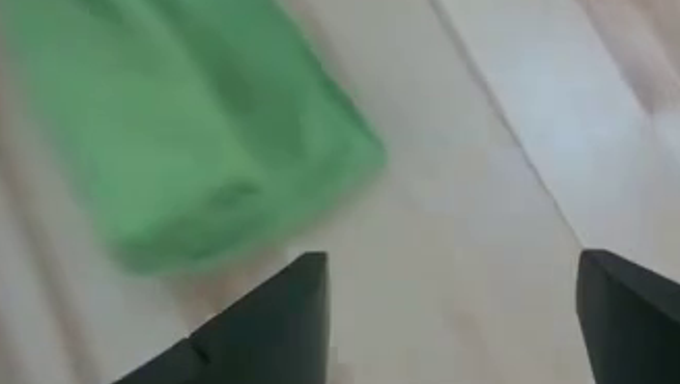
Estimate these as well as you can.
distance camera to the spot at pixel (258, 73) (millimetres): 240
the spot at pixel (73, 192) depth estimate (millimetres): 249
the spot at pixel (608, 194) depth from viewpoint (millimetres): 219
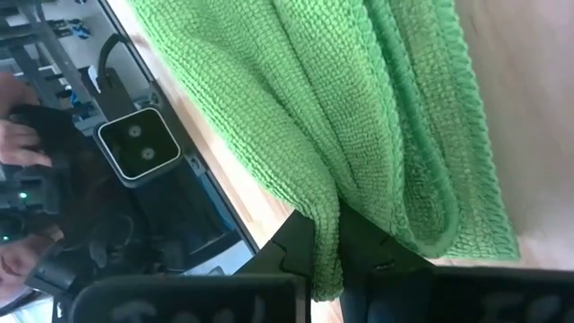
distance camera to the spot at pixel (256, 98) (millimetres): 104
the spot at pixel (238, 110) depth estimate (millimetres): 102
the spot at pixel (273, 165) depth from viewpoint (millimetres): 98
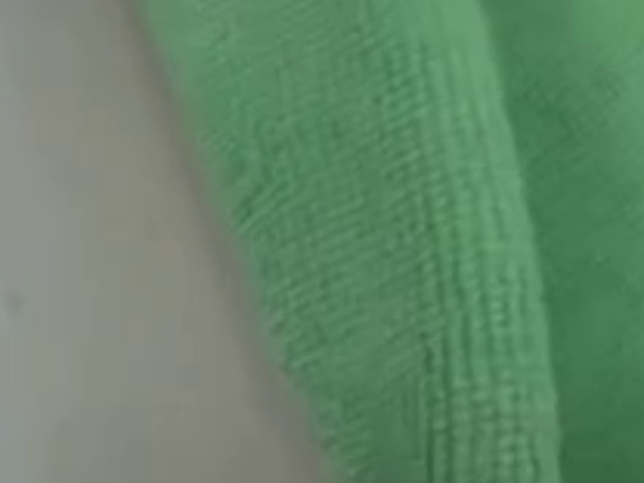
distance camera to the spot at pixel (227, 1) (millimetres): 136
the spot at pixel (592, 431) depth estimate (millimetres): 116
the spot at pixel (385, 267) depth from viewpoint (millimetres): 114
